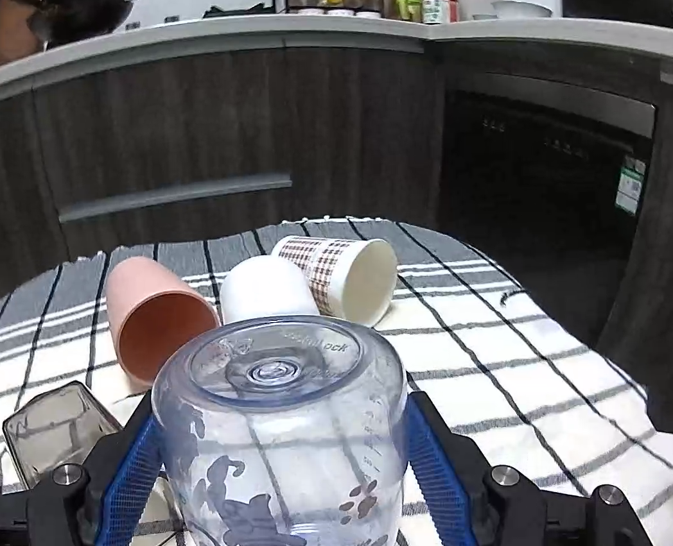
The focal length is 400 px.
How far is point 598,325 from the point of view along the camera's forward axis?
596mm

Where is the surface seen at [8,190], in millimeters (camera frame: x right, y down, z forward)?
(-789, -221, 702)

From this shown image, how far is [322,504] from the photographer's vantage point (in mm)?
78

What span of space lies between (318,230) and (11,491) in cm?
42.5

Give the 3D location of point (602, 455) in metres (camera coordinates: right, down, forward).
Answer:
(0.178, 0.113, 0.194)

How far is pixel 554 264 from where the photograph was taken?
0.695 meters

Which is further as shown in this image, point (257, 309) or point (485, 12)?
point (485, 12)

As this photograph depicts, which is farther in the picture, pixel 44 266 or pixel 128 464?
pixel 44 266

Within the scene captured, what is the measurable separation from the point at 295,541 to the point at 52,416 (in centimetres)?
15.4

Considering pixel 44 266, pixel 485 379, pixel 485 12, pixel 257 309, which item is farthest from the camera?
pixel 485 12

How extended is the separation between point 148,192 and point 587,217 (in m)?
0.928

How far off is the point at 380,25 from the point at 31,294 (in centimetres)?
90.2

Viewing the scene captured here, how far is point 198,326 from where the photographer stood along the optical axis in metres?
0.264

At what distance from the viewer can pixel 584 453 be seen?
0.652ft

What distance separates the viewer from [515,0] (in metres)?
0.835

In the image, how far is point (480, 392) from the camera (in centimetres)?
25.4

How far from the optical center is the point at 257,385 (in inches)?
3.58

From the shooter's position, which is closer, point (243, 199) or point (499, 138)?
point (499, 138)

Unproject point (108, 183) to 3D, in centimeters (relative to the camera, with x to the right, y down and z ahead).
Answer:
(-52.7, -22.0, 80.2)

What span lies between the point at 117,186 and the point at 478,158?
33.59 inches

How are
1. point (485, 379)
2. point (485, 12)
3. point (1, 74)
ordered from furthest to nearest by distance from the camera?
point (485, 12) > point (1, 74) > point (485, 379)

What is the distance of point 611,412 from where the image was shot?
0.225 meters

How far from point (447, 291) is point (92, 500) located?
35.0cm
